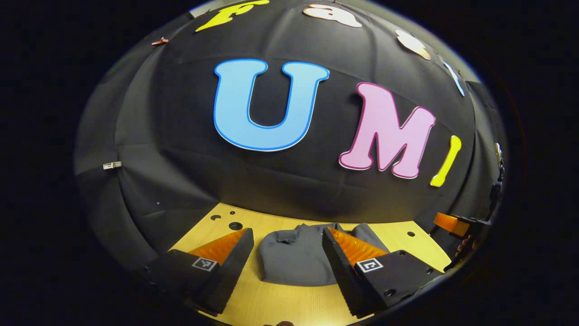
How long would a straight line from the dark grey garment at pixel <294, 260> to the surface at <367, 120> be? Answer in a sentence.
Measured in 3D, the distance from the dark grey garment at pixel <294, 260> to the surface at <367, 120> is 51.7 centimeters.
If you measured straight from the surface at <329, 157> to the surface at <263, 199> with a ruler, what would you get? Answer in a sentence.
A straight line from the surface at <329, 157> to the surface at <263, 199> would be 31.5 centimeters long.
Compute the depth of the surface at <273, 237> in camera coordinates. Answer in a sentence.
The distance between the lens and the surface at <273, 237> is 42.6 centimeters.
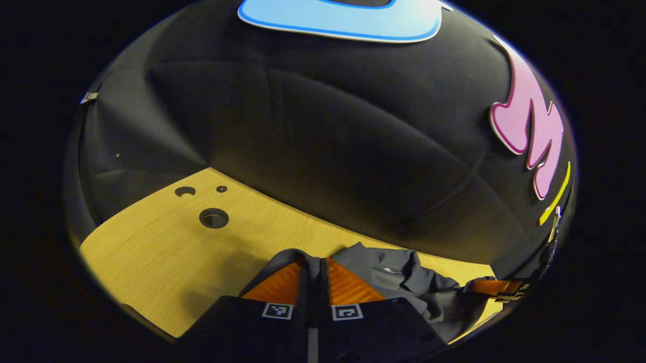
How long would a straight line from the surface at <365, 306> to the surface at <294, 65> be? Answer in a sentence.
Measured in 3D, the distance from the surface at <365, 306> to the surface at <294, 65> is 26.6 centimeters.
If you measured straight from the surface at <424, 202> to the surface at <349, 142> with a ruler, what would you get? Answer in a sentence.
A straight line from the surface at <424, 202> to the surface at <349, 142> would be 16.8 centimeters long.
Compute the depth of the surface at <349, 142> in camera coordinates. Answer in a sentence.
The distance between the lens and the surface at <349, 142> is 22.3 centimeters.
